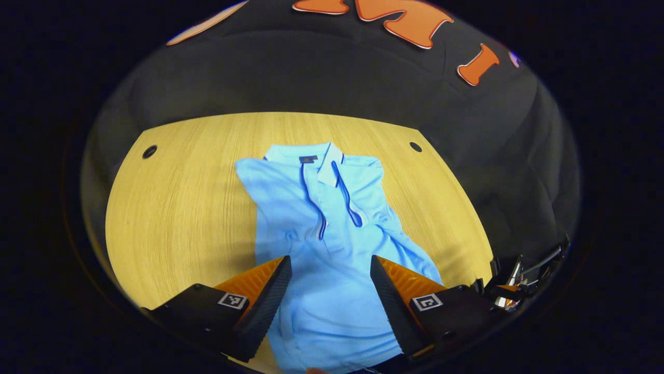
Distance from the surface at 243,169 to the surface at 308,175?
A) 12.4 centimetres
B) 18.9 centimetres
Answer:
A
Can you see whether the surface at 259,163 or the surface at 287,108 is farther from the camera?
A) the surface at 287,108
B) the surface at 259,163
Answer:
A
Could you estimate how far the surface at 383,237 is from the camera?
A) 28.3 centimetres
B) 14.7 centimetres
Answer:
A
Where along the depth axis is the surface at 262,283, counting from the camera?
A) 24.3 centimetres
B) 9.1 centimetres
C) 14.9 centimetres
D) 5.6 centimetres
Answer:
B
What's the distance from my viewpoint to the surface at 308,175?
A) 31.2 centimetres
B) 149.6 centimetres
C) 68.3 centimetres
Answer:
A
